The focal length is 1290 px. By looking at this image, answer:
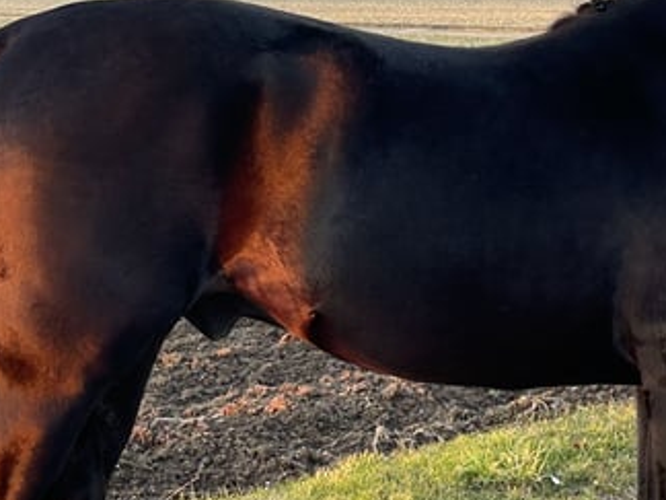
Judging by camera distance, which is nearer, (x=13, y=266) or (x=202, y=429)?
(x=13, y=266)

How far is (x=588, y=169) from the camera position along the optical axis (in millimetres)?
3004

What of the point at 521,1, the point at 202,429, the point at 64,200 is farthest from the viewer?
the point at 521,1

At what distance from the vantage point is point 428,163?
118 inches

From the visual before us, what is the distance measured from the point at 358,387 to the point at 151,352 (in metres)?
3.91

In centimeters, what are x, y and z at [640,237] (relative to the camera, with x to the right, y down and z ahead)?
(72, -3, 297)

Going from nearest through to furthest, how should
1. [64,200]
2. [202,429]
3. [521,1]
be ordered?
1. [64,200]
2. [202,429]
3. [521,1]

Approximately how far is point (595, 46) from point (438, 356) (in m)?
0.87

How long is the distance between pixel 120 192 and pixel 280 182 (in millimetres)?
356

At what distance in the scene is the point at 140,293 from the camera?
301 centimetres

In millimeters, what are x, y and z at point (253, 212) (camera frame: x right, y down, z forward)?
(-180, -85, 3047)

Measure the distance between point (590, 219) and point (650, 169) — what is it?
0.19m

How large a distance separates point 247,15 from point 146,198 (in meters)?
0.53

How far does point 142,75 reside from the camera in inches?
119

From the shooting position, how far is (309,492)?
200 inches

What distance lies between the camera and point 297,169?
301cm

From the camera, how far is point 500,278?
9.83ft

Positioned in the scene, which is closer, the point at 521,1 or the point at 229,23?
the point at 229,23

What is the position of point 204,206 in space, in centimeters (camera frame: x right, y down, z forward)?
(-29, -10, 302)

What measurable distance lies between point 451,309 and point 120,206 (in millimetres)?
786

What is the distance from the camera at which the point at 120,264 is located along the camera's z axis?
299 cm

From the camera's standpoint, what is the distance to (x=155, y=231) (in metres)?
3.00

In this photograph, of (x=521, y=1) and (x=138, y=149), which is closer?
(x=138, y=149)
